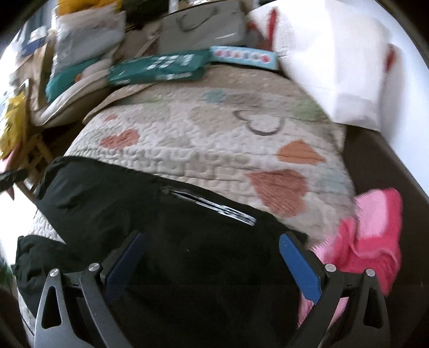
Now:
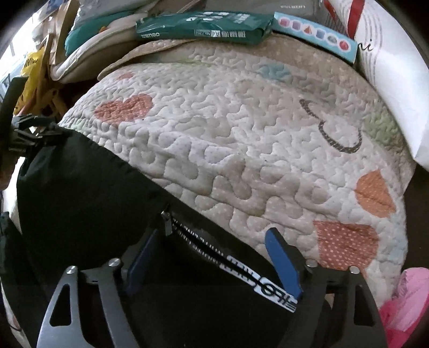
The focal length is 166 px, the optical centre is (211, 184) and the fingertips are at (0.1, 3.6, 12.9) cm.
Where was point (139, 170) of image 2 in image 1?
[141, 171]
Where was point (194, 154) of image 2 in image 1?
[172, 155]
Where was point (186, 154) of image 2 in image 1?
[168, 156]
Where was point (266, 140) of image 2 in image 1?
[211, 142]
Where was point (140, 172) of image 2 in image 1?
[142, 172]
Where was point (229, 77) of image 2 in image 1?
[185, 108]
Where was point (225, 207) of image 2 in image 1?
[194, 179]
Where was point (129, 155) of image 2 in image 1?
[133, 165]
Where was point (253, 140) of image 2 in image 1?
[204, 143]
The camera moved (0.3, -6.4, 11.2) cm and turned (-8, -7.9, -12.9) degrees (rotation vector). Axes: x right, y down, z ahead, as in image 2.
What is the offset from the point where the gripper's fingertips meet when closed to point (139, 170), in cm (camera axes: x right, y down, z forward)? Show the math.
Match in image 1: (141, 171)
Lens distortion: small
Without the rotation = (141, 171) rotated by (8, 7.9, 12.9) degrees = (172, 136)
Shift in y = 136 - 170 = -34 px
Pixels from centre = 136 - 184 = -48 px
Depth = (focal length * move down - pixels from centre * move ahead) / shift = (166 * (-6.4) - (-48) * 11.2) / (-34) = (-1062.4 - (-537.6)) / (-34) = -524.8 / (-34) = 15.4 cm
Right of the camera ≈ -7.3 cm
Down from the camera ≈ -1.4 cm
From the fingertips = (right, down, depth) - fingertips = (-7.3, -1.4, 15.4) - (0.1, 3.6, 12.9) = (-7.4, -5.0, 2.5) cm
Between the fingers? no
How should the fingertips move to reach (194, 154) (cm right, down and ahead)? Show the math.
Match in image 1: (172, 155)
Lens distortion: small
Without the rotation = (172, 155) rotated by (8, 7.9, 12.9) degrees = (205, 126)
Shift in y = 126 - 154 = -28 px
Pixels from centre = 126 - 184 = -58 px
Depth = (focal length * move down - pixels from centre * move ahead) / shift = (166 * (-6.4) - (-58) * 11.2) / (-28) = (-1062.4 - (-649.6)) / (-28) = -412.8 / (-28) = 14.7 cm
Right of the camera = (x - centre x) * depth / focal length = (194 - 211) * 14.7 / 166 = -1.5 cm
Down from the camera = (y - centre y) * depth / focal length = (154 - 184) * 14.7 / 166 = -2.7 cm
From the fingertips = (right, down, depth) - fingertips = (-1.5, -2.7, 14.7) - (0.1, 3.6, 12.9) = (-1.6, -6.3, 1.8) cm
Between the fingers? no
